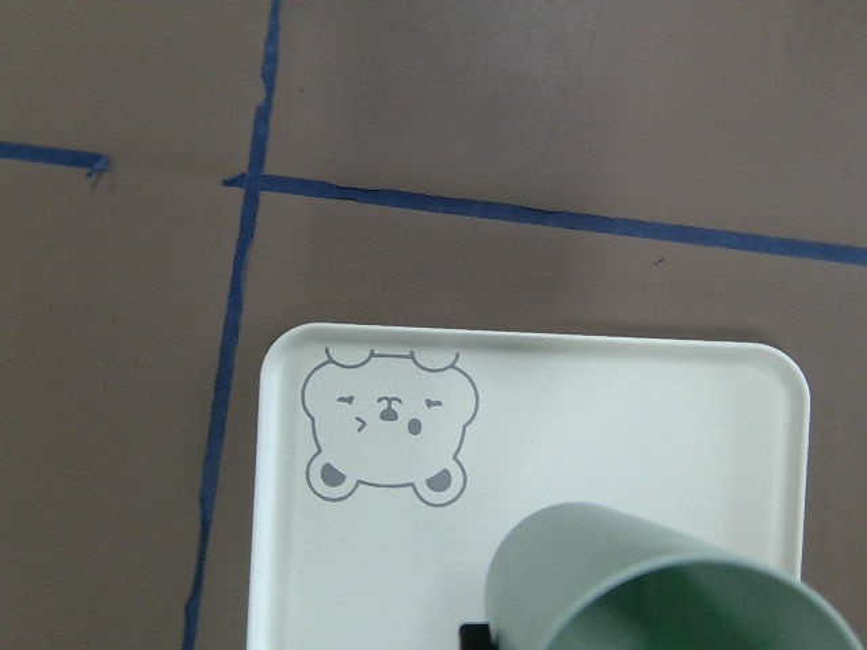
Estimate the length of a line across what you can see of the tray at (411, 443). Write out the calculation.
Actual size ≈ 31.5 cm
Edge pixels: (256, 485), (803, 510)
Apparent size = sqrt((803 - 256)^2 + (510 - 485)^2) = 548 px
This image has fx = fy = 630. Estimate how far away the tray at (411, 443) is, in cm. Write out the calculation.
Depth = focal length * actual size / apparent size = 630 * 31.5 / 548 = 36.2 cm
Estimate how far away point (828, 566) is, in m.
0.360
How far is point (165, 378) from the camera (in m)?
0.373
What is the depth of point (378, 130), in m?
0.370
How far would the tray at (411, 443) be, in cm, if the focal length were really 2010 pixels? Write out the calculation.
Depth = focal length * actual size / apparent size = 2010 * 31.5 / 548 = 115.5 cm
